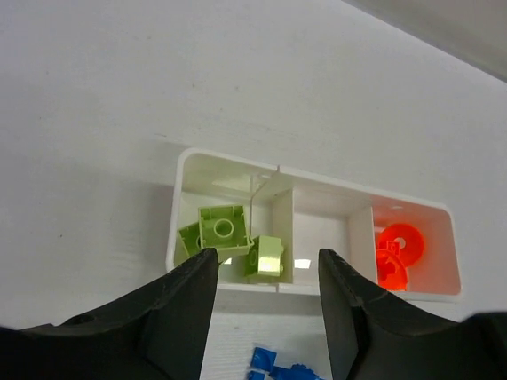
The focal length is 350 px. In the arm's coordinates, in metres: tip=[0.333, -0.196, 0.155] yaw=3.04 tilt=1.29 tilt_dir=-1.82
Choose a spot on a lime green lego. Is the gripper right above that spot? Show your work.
Lime green lego: pixel (263, 257)
Going straight down, the gripper lands at: (194, 299)
Gap right in the image ≈ 0.043 m
Gap up in the image ≈ 0.030 m
Image right, in the arm's axes = (cos(yaw), sin(yaw)) = (cos(3.04), sin(3.04)) = (-0.995, 0.101)
Image up, in the arm's axes = (-sin(yaw), cos(yaw)) = (-0.101, -0.995)
Move = gap right * image right + gap up * image up = 0.043 * (-0.995, 0.101) + 0.030 * (-0.101, -0.995) = (-0.046, -0.026) m
Target = tip + move = (0.333, -0.196) + (-0.046, -0.026) = (0.287, -0.222) m
Distance to move = sqrt((-0.046)^2 + (-0.026)^2) = 0.053 m
Lined up (within 0.02 m)? 0.053 >= 0.02, so no
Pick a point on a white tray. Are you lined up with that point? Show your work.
White tray: pixel (316, 212)
Going straight down, the gripper lands at: (194, 299)
Gap right in the image ≈ 0.112 m
Gap up in the image ≈ 0.090 m
Image right, in the arm's axes = (cos(yaw), sin(yaw)) = (cos(3.04), sin(3.04)) = (-0.995, 0.101)
Image up, in the arm's axes = (-sin(yaw), cos(yaw)) = (-0.101, -0.995)
Move = gap right * image right + gap up * image up = 0.112 * (-0.995, 0.101) + 0.090 * (-0.101, -0.995) = (-0.121, -0.078) m
Target = tip + move = (0.333, -0.196) + (-0.121, -0.078) = (0.212, -0.274) m
Distance to move = sqrt((-0.121)^2 + (-0.078)^2) = 0.144 m
Lined up (within 0.02 m)? 0.144 >= 0.02, so no
